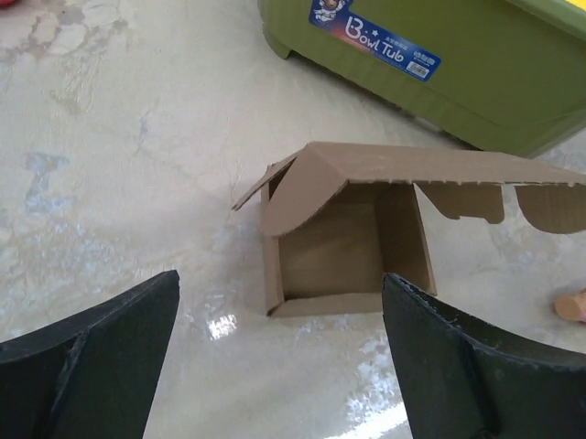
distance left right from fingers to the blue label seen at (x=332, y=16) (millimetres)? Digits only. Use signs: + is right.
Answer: 39
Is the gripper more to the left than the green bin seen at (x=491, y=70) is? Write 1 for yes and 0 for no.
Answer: 1
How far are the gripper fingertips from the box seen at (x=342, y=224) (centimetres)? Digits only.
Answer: 18.0
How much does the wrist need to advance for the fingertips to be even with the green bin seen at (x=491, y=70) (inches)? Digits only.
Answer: 7.7
